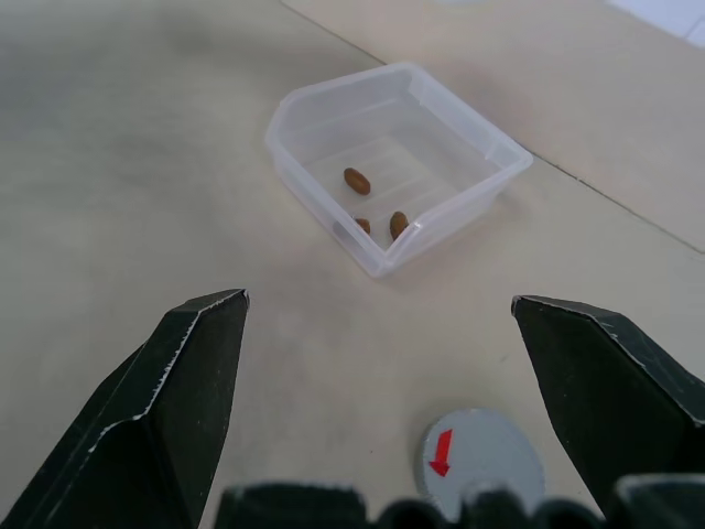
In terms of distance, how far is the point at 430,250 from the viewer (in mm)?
238

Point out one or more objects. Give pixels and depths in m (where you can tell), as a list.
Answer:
- clear box [320, 105]
- lid [481, 462]: 0.171 m

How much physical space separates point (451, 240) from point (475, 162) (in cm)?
7.6

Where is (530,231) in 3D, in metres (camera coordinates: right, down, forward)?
(0.112, -0.019, 0.264)

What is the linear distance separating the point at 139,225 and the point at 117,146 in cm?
6.1

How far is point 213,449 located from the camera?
0.255 feet

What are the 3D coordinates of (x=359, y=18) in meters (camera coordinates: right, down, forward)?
(0.012, -0.222, 0.392)

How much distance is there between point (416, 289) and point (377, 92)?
0.120m

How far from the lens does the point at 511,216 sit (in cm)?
26.9

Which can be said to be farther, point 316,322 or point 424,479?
point 316,322

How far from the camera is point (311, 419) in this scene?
0.563 feet

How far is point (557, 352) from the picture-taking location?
0.084 meters

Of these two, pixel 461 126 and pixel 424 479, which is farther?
pixel 461 126

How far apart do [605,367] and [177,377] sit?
0.068m

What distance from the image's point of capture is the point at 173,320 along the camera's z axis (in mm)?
75

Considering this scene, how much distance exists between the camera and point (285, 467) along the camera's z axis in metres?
0.159

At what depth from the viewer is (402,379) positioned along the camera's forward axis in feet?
0.620

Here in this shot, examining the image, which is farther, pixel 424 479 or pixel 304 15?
pixel 304 15
